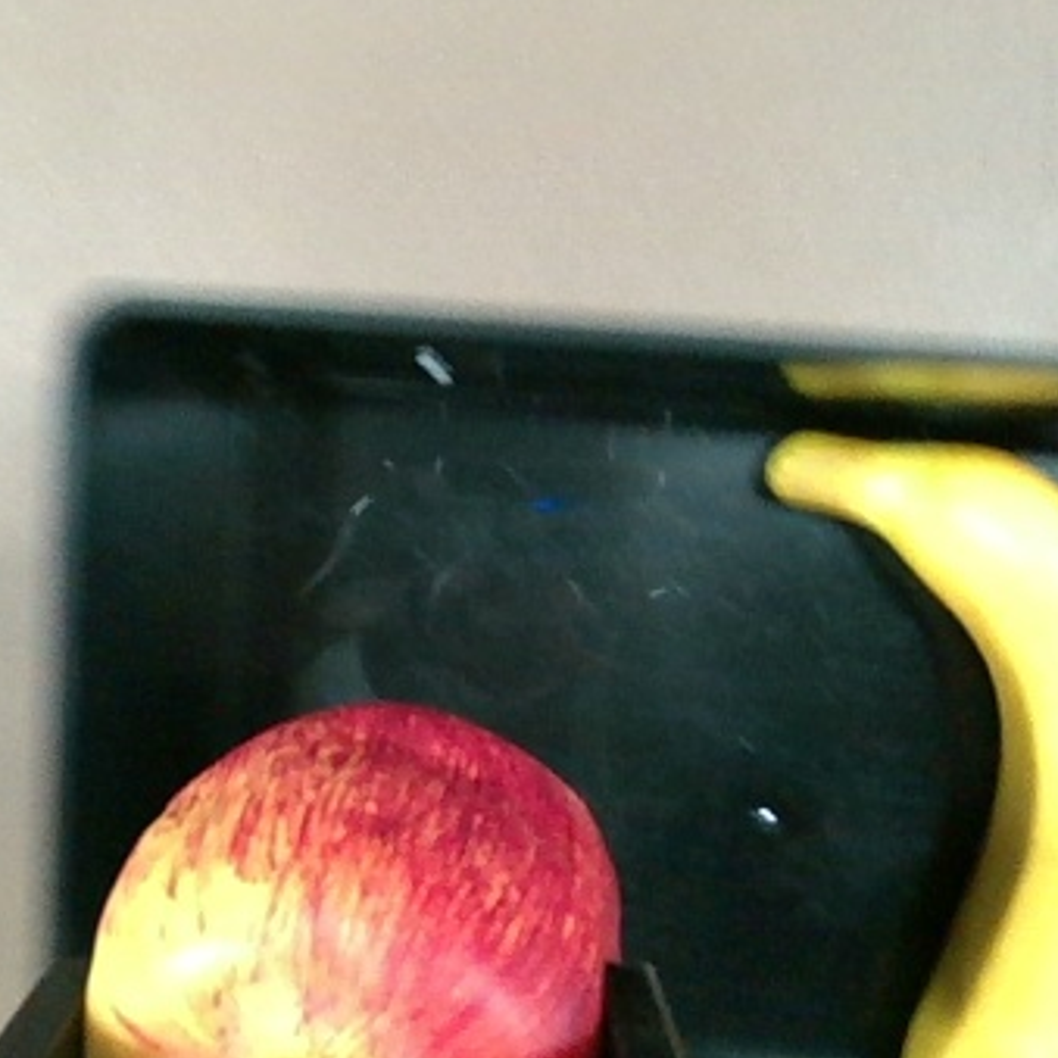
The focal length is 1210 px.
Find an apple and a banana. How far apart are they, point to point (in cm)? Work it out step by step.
Apple: pixel (357, 937), depth ~ 12.9 cm
Banana: pixel (1028, 569), depth ~ 27.6 cm
Difference across the image ~ 15.2 cm
Depth difference = 27.6 - 12.9 = 14.7 cm
Straight-line distance = sqrt(difference across the image**2 + depth difference**2) = sqrt(15.2**2 + 14.7**2) = 21.1 cm
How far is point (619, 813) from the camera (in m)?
0.329
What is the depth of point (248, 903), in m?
0.131
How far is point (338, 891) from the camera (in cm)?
13.1
